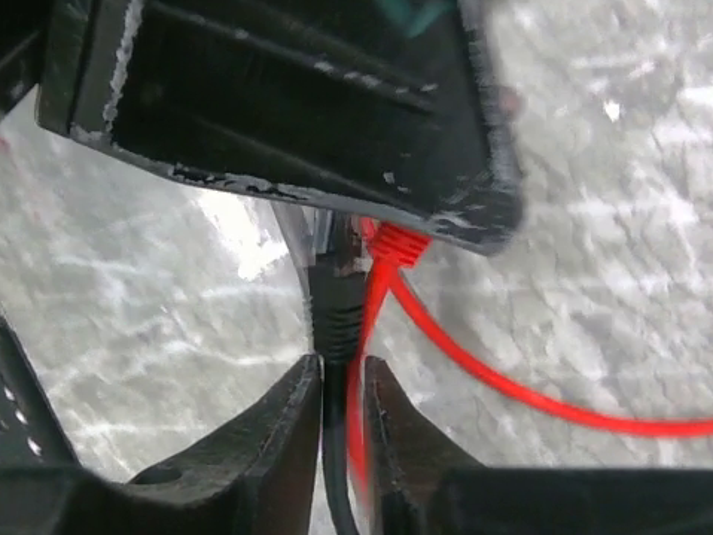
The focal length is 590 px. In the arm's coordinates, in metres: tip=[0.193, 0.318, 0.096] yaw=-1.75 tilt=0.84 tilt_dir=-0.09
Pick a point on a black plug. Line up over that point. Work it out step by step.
Black plug: pixel (338, 301)
Spot straight below the gripper: (339, 370)
Gap right in the picture ≈ 0.003 m
Gap up in the picture ≈ 0.018 m
Picture right, in the arm's axes = (cos(yaw), sin(yaw)) = (cos(-1.75), sin(-1.75)) = (-0.178, -0.984)
Picture up, in the arm's axes = (-sin(yaw), cos(yaw)) = (0.984, -0.178)
Move = gap right * picture right + gap up * picture up = 0.003 * (-0.178, -0.984) + 0.018 * (0.984, -0.178) = (0.017, -0.006) m
Goal = tip + move = (0.193, 0.318) + (0.017, -0.006) = (0.210, 0.312) m
Distance to move = sqrt(0.017^2 + (-0.006)^2) = 0.018 m
Lined up before moving (within 0.02 m)? 0.018 < 0.02, so yes
